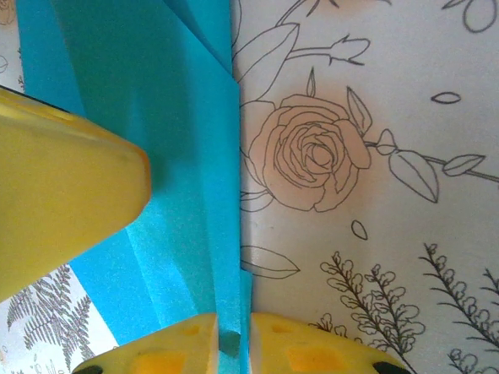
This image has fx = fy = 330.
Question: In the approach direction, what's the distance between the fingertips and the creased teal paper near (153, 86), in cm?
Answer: 2.6 cm.

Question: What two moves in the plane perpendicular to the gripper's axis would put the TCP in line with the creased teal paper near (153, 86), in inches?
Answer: 0.9 in to the left / 2.5 in up.

